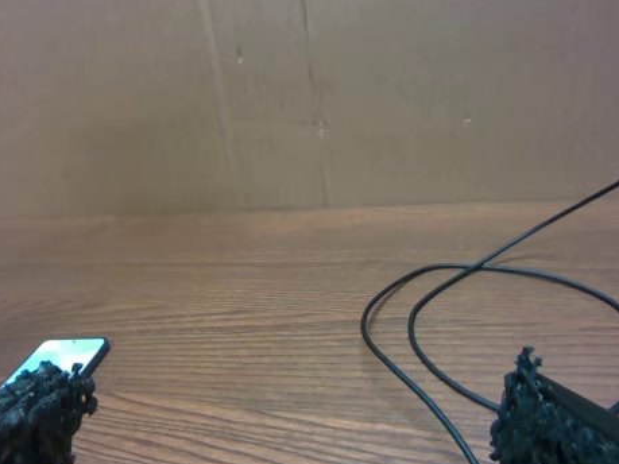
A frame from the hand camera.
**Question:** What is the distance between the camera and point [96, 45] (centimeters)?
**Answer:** Roughly 63.8 cm from the viewpoint.

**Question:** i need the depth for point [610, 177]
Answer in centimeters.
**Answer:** About 55.1 cm from the camera.

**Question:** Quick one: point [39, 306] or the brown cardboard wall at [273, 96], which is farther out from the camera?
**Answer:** the brown cardboard wall at [273, 96]

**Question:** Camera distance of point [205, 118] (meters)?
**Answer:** It's 0.647 m away.

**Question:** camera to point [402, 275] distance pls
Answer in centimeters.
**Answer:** Depth: 46.4 cm.

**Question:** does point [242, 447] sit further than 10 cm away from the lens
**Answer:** Yes

